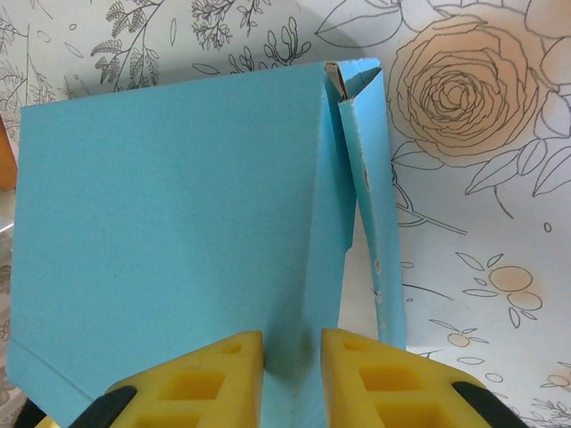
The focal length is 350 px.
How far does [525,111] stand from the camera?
8.7 cm

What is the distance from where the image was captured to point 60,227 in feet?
0.547

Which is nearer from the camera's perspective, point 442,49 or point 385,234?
point 442,49

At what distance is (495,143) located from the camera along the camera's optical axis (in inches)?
3.75

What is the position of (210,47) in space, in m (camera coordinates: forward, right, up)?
(0.130, -0.029, 0.062)

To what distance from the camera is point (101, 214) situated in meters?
0.145

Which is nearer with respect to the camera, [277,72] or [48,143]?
[277,72]

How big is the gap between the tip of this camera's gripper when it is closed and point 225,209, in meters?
0.043

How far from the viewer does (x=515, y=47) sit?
0.267ft

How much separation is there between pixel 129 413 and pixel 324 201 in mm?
62

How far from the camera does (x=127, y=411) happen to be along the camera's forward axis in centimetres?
5.7

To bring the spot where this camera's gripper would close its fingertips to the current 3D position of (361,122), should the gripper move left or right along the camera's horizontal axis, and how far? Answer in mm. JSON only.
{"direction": "right", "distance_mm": 17}

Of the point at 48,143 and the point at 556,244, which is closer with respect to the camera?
the point at 556,244

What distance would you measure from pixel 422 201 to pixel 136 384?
0.321ft

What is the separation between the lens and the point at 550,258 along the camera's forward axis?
0.344 ft

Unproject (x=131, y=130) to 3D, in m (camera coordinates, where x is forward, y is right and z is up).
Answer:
(0.129, -0.058, 0.031)

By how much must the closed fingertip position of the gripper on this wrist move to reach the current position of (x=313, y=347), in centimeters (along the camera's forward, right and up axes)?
(0.3, 0.6, -0.1)

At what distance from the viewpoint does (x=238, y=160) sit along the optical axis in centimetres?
10.0

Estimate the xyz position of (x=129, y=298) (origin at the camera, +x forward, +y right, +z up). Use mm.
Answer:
(137, -63, -33)

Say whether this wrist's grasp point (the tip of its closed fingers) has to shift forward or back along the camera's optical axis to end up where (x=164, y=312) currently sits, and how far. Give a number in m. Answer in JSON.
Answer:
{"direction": "forward", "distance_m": 0.031}

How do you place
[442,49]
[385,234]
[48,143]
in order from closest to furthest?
1. [442,49]
2. [385,234]
3. [48,143]

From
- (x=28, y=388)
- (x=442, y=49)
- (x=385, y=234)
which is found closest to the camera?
(x=442, y=49)

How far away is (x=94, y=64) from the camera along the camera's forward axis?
0.175 m

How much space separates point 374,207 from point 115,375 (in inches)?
5.17

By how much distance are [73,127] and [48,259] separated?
2.79 inches

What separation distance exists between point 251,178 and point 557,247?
0.092 meters

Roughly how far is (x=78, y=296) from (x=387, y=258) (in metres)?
0.140
